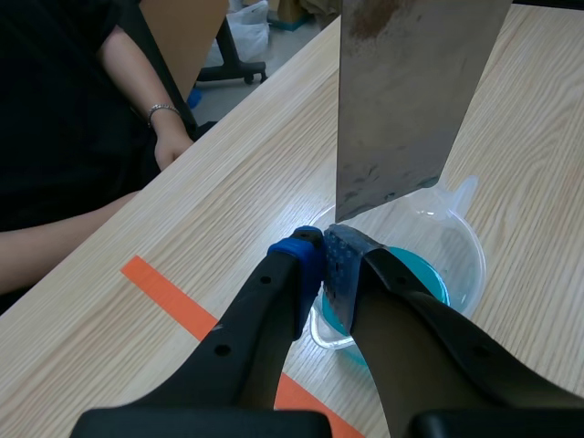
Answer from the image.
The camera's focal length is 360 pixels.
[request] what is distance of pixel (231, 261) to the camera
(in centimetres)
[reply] I'd say 31 centimetres.
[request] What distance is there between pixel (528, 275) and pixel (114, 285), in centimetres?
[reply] ~33 centimetres
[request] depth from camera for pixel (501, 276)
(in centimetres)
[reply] Its depth is about 26 centimetres.
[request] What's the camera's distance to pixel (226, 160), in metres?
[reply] Close to 0.38 metres.
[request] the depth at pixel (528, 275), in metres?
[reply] The depth is 0.25 metres.
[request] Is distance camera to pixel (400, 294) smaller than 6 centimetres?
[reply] no
